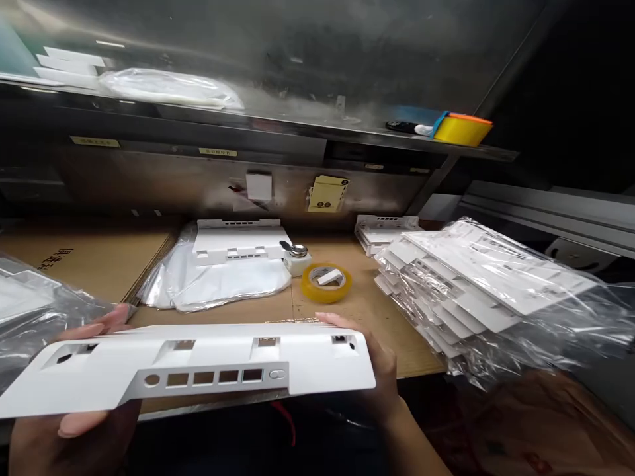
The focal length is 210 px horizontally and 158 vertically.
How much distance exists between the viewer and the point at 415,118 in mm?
470

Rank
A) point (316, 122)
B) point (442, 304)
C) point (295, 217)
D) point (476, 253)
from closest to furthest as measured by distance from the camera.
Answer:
1. point (442, 304)
2. point (476, 253)
3. point (316, 122)
4. point (295, 217)

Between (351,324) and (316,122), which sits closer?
(351,324)

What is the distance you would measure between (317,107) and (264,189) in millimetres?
259

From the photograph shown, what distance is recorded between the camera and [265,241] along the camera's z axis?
0.541 m

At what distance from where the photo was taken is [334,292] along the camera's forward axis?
44.9 cm

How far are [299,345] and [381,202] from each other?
1.989ft

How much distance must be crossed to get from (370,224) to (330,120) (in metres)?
0.383

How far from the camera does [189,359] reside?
0.487 feet

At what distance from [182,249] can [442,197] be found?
0.922 meters

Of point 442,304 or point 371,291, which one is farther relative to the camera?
point 371,291

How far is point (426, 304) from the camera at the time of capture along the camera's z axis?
367mm

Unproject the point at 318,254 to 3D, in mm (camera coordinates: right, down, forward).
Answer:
(3, 66, 612)

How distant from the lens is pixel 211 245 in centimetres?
49.4

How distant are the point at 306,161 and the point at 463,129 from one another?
36.5 centimetres

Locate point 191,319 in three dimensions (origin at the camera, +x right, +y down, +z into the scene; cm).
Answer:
(-23.5, 20.2, 38.9)

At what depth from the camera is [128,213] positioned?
571 mm

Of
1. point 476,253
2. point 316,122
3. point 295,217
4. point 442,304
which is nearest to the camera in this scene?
point 442,304

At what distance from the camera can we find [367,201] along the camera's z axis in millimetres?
656

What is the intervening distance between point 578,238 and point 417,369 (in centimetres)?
56.2

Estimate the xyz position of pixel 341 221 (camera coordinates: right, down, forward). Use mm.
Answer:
(82, -74, 700)

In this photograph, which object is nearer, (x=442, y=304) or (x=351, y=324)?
(x=351, y=324)

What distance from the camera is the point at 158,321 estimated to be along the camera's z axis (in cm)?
37.1
